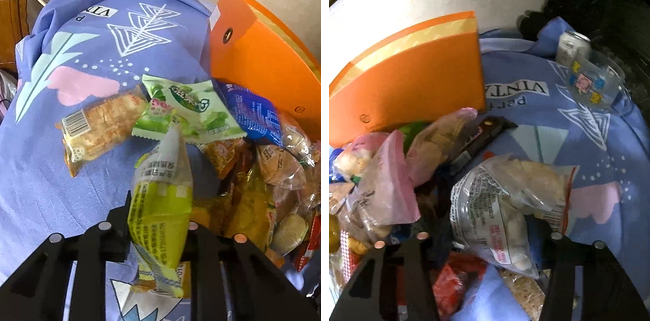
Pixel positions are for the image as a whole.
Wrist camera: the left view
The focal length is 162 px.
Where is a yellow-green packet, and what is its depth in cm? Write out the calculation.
Pixel: (161, 198)
Opposite edges: (131, 200), (191, 207)
Size in the image = √((191 - 131)² + (207 - 200)²) = 60 px
True size ≈ 3.1 cm
Depth = focal length · true size / size in the image = 162 · 3.1 / 60 = 8.4 cm
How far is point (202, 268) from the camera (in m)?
0.050
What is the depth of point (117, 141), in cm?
13.9
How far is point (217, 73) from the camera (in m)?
0.181
